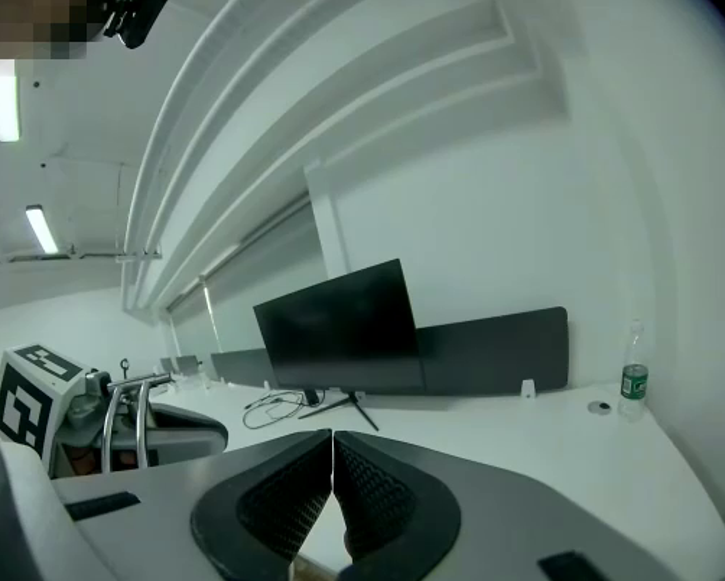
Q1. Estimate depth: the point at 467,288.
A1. 26 in

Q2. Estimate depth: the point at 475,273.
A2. 25 in

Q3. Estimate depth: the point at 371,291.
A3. 23 in

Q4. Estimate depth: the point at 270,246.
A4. 52 in

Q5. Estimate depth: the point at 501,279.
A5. 24 in

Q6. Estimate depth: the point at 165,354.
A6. 103 in

